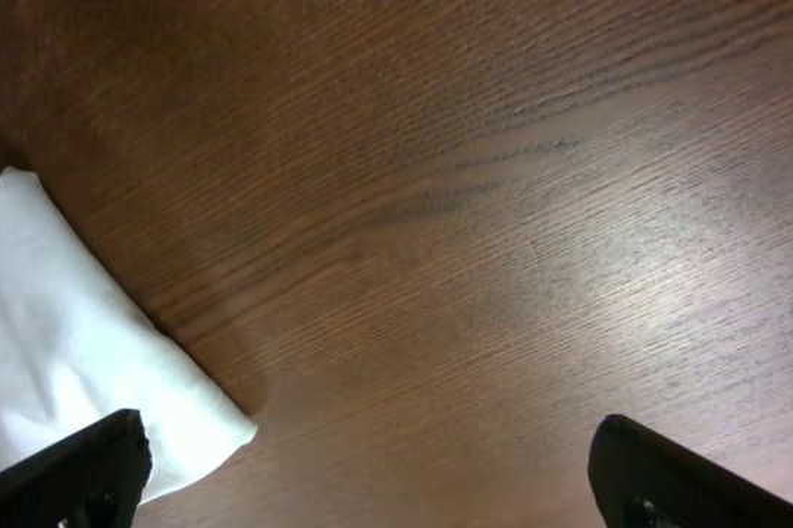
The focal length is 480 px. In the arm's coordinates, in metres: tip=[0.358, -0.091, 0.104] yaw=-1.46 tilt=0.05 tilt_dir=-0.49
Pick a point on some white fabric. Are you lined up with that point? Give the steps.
White fabric: pixel (35, 351)
Spot straight below the gripper: (362, 241)
Gap right in the image ~ -0.153 m
Gap up in the image ~ -0.053 m
Image right, in the arm's axes = (cos(yaw), sin(yaw)) = (cos(-1.46), sin(-1.46)) = (0.111, -0.994)
Image up, in the arm's axes = (-sin(yaw), cos(yaw)) = (0.994, 0.111)
Move = gap right * image right + gap up * image up = -0.153 * (0.111, -0.994) + (-0.053) * (0.994, 0.111) = (-0.070, 0.146) m
Target = tip + move = (0.358, -0.091) + (-0.070, 0.146) = (0.288, 0.055) m
Length of the move = sqrt((-0.070)**2 + 0.146**2) = 0.162 m
Lined up (within 0.02 m)? 0.162 >= 0.02, so no
